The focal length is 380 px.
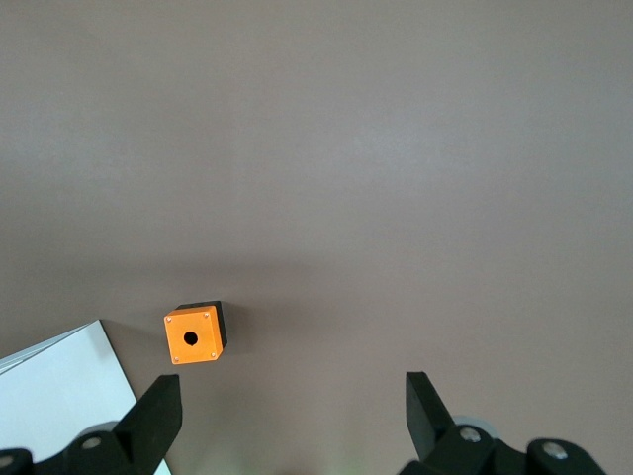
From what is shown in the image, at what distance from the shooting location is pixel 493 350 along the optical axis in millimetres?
641

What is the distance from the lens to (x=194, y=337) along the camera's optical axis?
596 millimetres

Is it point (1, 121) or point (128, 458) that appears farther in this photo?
point (1, 121)

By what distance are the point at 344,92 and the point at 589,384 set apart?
636 mm

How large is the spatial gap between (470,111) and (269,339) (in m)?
0.492

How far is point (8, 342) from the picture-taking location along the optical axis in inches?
25.92

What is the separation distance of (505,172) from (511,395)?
1.238ft

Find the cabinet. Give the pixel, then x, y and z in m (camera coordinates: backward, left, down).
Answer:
[59, 391], at (-0.511, 0.349, 0.205)

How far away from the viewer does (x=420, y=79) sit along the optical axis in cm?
58.8

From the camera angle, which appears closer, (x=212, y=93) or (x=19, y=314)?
(x=212, y=93)

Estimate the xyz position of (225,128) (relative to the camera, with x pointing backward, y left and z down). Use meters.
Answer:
(-0.606, 0.149, -0.176)

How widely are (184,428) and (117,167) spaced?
46.5 cm

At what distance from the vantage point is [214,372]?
2.162ft

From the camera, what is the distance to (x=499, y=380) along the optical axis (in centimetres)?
64.7

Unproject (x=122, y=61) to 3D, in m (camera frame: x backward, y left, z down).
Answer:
(-0.596, 0.310, -0.279)

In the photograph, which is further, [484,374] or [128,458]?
[484,374]

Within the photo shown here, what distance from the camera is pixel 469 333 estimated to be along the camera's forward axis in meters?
0.638

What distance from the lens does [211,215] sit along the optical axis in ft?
2.047
